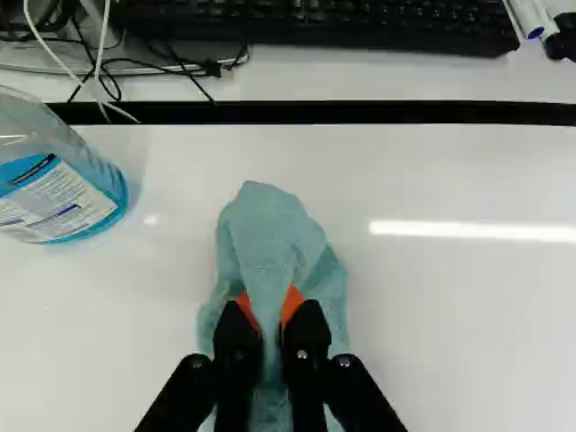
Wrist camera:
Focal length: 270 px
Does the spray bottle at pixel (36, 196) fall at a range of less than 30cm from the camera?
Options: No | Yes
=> Yes
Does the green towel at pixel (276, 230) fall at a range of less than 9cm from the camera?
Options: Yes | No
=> No
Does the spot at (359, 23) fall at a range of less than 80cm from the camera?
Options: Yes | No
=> Yes
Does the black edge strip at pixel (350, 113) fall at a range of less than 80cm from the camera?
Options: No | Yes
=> Yes
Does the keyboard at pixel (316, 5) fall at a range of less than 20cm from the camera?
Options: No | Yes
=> No
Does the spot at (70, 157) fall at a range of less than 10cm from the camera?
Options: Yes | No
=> No
